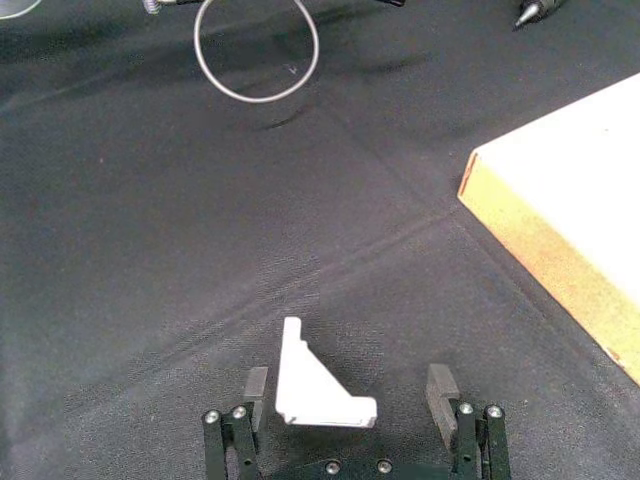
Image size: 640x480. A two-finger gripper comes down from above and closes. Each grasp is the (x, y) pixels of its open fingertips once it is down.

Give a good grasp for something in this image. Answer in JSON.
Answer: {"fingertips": [[261, 344], [390, 438]]}

